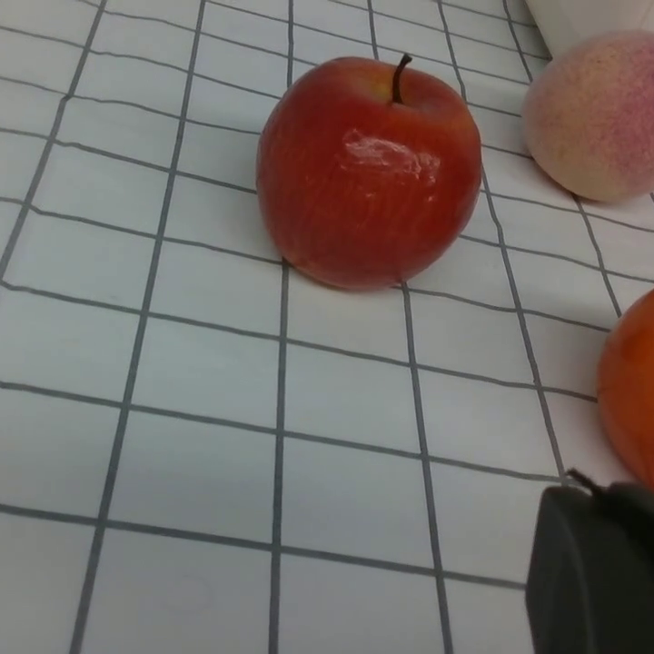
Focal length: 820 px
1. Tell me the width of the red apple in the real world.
2.9 in
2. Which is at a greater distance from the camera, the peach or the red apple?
The peach
